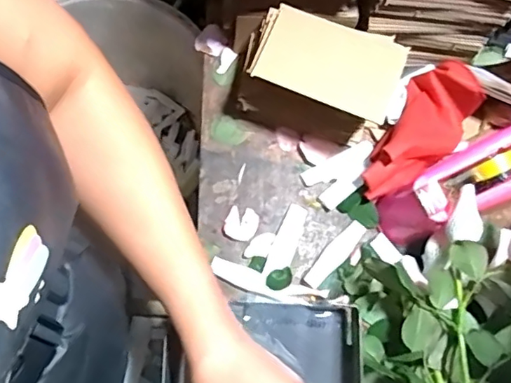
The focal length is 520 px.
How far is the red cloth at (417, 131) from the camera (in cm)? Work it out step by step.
Edges: (457, 61), (375, 201)
Actual size ≈ 18.4 cm
Size in the image = sqrt((457 - 375)^2 + (201 - 61)^2) = 162 px
Depth = focal length * actual size / size in the image = 520 * 18.4 / 162 = 59.1 cm
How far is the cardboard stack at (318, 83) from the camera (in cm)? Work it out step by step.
Edges: (242, 58), (390, 104)
Actual size ≈ 17.7 cm
Size in the image = sqrt((390 - 242)^2 + (104 - 58)^2) = 155 px
Depth = focal length * actual size / size in the image = 520 * 17.7 / 155 = 59.4 cm
